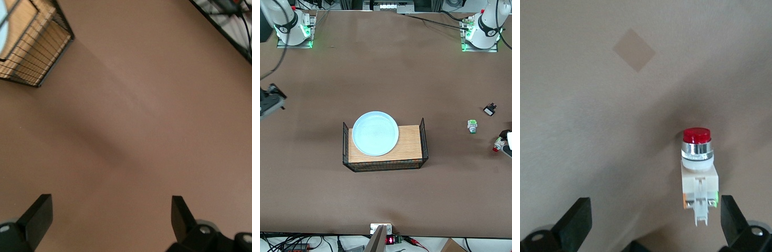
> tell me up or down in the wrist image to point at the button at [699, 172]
up
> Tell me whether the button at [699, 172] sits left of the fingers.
No.
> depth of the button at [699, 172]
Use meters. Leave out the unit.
0.183
